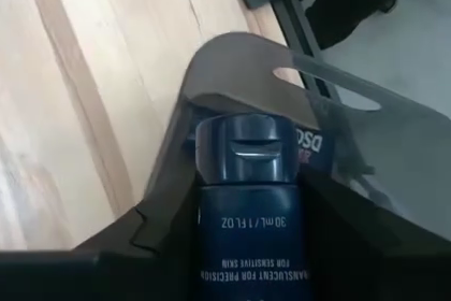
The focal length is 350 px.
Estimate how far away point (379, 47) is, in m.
1.09
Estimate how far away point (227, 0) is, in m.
0.24
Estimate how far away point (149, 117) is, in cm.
22.0
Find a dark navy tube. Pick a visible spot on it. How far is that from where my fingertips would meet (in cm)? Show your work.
Where the fingertips would meet: at (247, 171), depth: about 11.0 cm
Dark navy tube: at (253, 269), depth: about 8.2 cm
Forward = object depth - fingertip depth = 8.2 - 11.0 = -2.8 cm
Right of the fingertips: about -0.1 cm
Down from the fingertips: about 1.8 cm
Total distance = sqrt(forward^2 + right^2 + down^2) = sqrt((-2.8)^2 + (-0.1)^2 + 1.8^2) = 3.3 cm
